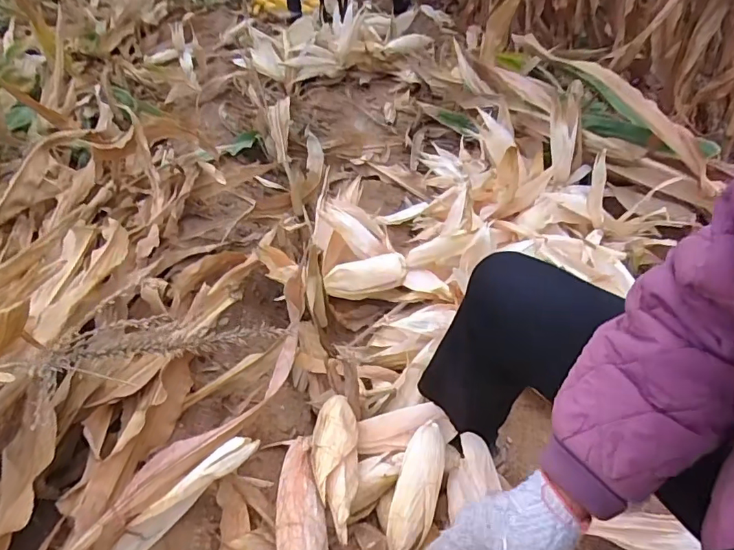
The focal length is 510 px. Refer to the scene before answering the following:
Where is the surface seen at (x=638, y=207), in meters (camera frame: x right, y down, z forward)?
(0.618, -0.153, 1.154)

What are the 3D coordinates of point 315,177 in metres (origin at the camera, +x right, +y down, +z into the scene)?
(-0.149, -0.279, 1.453)

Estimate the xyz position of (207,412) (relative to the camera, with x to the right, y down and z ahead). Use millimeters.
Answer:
(-289, 248, 916)

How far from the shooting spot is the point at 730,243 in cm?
31.8

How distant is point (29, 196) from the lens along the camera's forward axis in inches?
44.18

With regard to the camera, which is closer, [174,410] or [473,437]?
[473,437]

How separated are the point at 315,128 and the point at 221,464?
1471 mm

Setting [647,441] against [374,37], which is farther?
[374,37]

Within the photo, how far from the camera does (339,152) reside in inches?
68.64

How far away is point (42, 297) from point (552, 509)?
92.9 centimetres

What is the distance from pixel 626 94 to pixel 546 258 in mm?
407

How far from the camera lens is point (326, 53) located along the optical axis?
7.432ft

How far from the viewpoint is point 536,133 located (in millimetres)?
1432

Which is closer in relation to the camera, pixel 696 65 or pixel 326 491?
pixel 326 491

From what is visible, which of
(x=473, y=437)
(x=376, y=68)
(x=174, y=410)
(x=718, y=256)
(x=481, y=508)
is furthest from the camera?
(x=376, y=68)

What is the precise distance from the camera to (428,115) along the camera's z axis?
1.926m

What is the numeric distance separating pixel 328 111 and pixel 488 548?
1825 mm

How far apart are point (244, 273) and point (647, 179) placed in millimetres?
1030

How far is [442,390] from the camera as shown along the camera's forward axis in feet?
2.787

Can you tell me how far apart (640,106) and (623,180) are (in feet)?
0.741

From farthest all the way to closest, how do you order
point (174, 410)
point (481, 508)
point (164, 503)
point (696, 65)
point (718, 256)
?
point (696, 65) → point (174, 410) → point (164, 503) → point (481, 508) → point (718, 256)

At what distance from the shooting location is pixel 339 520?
700 millimetres

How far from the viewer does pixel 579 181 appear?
52.44 inches
